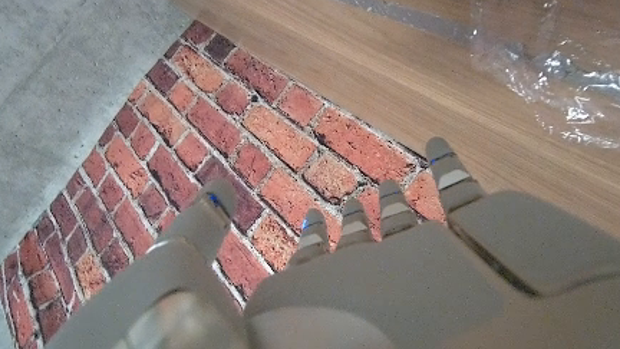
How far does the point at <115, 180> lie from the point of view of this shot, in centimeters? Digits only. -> 75.8
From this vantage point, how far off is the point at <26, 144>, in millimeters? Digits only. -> 772
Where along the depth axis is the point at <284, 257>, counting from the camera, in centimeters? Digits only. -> 51.6
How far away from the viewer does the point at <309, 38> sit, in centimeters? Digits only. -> 41.3
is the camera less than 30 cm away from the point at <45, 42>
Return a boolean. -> false
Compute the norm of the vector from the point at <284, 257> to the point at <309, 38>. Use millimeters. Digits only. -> 307
